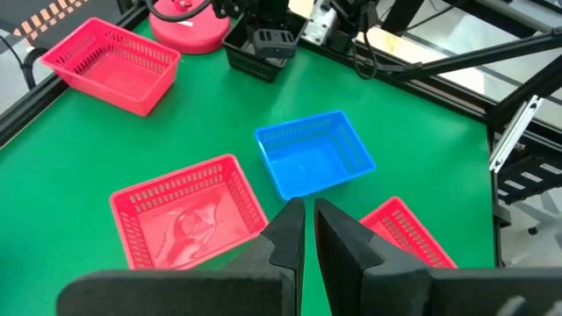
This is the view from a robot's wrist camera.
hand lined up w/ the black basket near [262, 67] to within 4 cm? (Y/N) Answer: N
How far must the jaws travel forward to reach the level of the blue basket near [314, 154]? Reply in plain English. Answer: Along the gripper's pointing direction, the blue basket near [314, 154] lies ahead of the fingertips by 34.6 cm.
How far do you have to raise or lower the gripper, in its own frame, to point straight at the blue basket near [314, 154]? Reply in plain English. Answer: In gripper coordinates, the vertical correction needed to align with the blue basket near [314, 154] is 9.5 cm down.
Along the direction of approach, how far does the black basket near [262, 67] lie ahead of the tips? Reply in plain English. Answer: Looking down the gripper's axis, the fingertips are behind the black basket near [262, 67] by 41.5 cm.
